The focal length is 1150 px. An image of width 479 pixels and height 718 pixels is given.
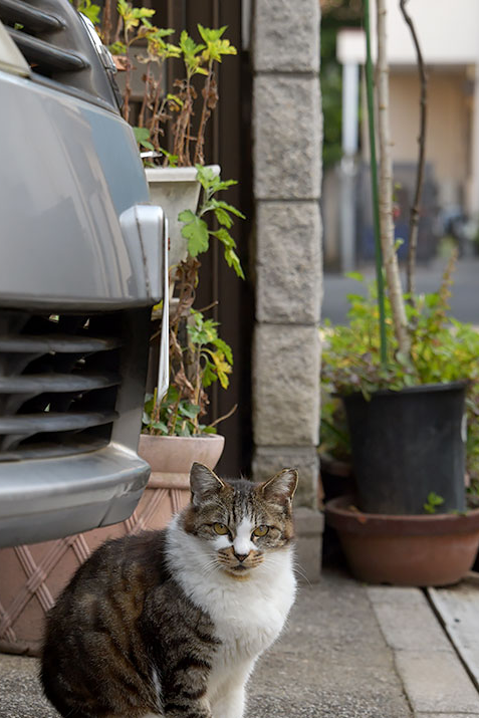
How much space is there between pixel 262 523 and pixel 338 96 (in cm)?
3063

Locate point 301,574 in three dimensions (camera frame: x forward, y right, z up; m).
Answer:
(3.92, 0.21, -0.74)

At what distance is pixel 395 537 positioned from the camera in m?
4.28

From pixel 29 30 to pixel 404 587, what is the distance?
2964mm

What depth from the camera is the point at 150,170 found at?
3.18 m

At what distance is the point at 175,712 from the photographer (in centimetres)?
241

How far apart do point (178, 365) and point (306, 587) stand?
119 cm

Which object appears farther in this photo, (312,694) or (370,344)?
(370,344)

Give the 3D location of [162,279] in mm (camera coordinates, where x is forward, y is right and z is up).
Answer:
(1979, -133, 136)

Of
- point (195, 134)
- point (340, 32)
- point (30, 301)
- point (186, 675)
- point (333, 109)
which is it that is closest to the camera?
point (30, 301)

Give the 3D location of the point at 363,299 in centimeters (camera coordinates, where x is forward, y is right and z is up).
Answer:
(498, 54, 26)

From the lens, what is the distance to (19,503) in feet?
5.42

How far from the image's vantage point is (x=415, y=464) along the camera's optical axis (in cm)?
432

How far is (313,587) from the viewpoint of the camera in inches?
168

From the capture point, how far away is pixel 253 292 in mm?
4357

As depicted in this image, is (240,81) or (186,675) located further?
(240,81)

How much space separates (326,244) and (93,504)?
69.9 ft

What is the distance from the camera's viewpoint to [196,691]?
2408mm

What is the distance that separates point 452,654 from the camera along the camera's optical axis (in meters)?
3.55

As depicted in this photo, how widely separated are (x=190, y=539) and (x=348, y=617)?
155 centimetres

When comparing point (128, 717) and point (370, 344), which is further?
point (370, 344)

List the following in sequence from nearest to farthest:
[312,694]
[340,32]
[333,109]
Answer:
[312,694] → [340,32] → [333,109]

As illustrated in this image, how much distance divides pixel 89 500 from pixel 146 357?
1.03 feet
